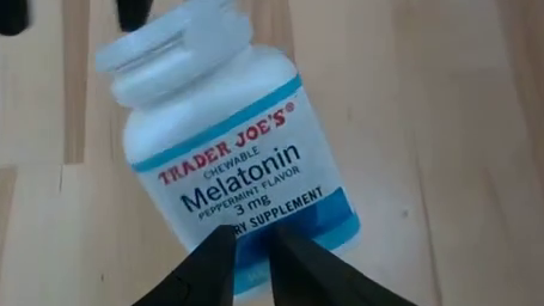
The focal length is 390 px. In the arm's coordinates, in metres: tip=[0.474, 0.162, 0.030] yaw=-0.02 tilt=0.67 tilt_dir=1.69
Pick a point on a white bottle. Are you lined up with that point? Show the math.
White bottle: at (230, 155)
Spot straight below the gripper: (256, 240)
Error right in the image ~ -0.006 m
Error up in the image ~ 0.021 m
Image right, in the arm's axes = (cos(yaw), sin(yaw)) = (cos(-0.02), sin(-0.02)) = (1.000, -0.020)
Image up, in the arm's axes = (-sin(yaw), cos(yaw)) = (0.020, 1.000)
Move = error right * image right + error up * image up = -0.006 * (1.000, -0.020) + 0.021 * (0.020, 1.000) = (-0.006, 0.021) m
New position = tip + move = (0.474, 0.162) + (-0.006, 0.021) = (0.468, 0.183) m
Distance to move = sqrt((-0.006)**2 + 0.021**2) = 0.022 m
Lined up (within 0.02 m)? 0.022 >= 0.02, so no
